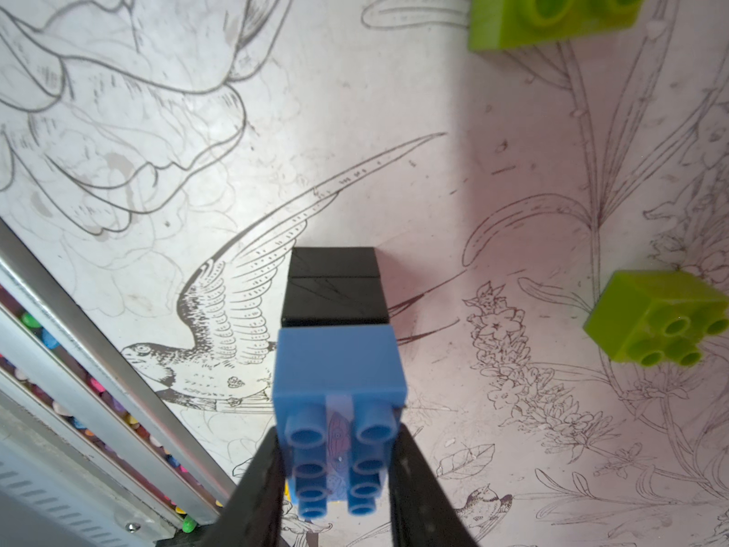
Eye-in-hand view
Prompt: Tell me whether the point at [438, 509] is closer to the camera than the point at [330, 60].
1: Yes
2: No
Response: 1

Prompt: Depth of the long blue brick at [340, 378] from the viewer?
1: 76 millimeters
2: 39 millimeters
Response: 1

Prompt: Depth of the point at [235, 344] from the viewer?
1: 446 millimeters
2: 303 millimeters
3: 140 millimeters
4: 206 millimeters
Response: 3

Prompt: i need the depth for the point at [465, 402]
1: 397 millimeters
2: 591 millimeters
3: 267 millimeters
4: 180 millimeters
Response: 4

Prompt: I'd like the distance from the camera to the point at [112, 246].
1: 108 millimeters
2: 65 millimeters
Response: 1

